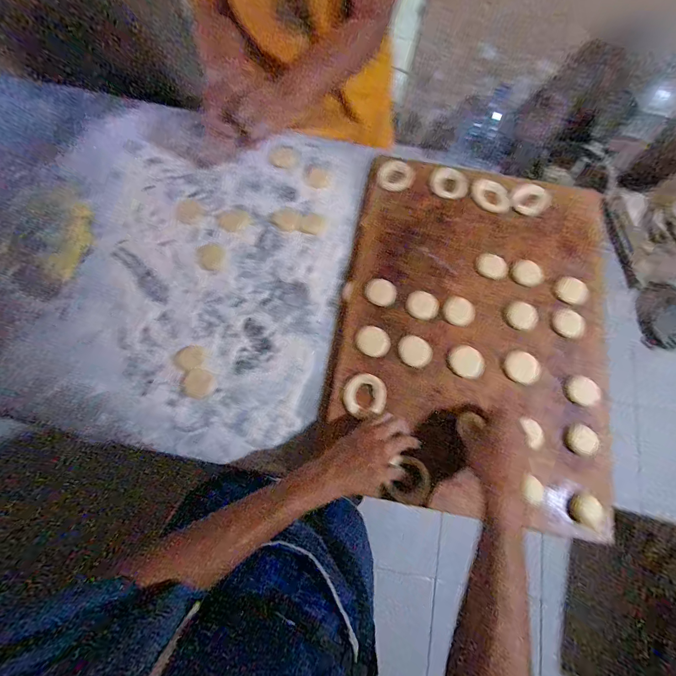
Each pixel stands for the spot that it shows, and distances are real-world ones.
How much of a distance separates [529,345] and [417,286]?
0.202 metres

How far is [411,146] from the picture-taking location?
1.759 m

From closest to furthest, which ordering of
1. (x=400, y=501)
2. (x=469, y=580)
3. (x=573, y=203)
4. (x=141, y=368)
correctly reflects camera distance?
(x=469, y=580), (x=400, y=501), (x=141, y=368), (x=573, y=203)

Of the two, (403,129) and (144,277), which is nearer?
(144,277)

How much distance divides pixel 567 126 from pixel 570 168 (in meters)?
0.168

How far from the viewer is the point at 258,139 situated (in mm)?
656

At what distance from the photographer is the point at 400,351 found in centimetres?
54.0

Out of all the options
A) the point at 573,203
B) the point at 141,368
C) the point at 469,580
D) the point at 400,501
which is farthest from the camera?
the point at 573,203

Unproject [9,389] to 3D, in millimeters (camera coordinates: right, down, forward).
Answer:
(-497, 78, 512)

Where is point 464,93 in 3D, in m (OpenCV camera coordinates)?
(0.583, -1.126, 1.557)

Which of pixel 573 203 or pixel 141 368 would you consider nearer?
pixel 141 368

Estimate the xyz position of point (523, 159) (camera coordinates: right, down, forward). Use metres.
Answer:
(0.860, -0.826, 1.563)

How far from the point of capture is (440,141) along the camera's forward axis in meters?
1.701

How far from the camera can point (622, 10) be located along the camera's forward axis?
49.28 inches

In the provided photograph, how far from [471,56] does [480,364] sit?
161.5cm

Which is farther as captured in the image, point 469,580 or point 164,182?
point 164,182

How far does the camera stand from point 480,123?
5.195 ft

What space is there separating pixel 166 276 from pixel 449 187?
1.762 ft

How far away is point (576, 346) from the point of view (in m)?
0.544

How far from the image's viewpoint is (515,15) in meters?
1.343

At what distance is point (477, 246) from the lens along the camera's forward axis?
0.595 metres

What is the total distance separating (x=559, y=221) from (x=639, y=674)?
636mm

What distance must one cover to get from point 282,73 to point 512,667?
3.093 ft
